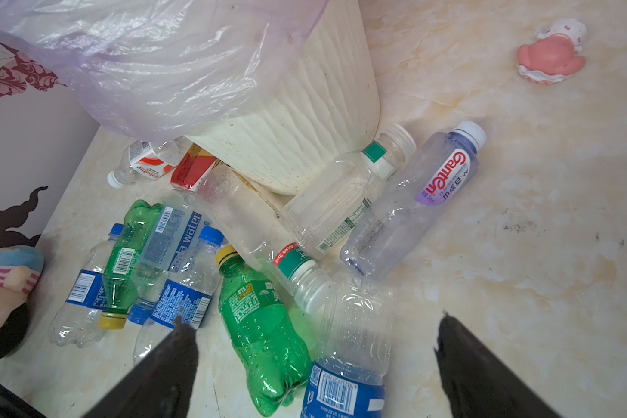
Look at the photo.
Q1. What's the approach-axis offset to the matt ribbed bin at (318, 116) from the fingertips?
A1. Around 20.4cm

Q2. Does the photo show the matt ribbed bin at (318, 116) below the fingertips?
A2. No

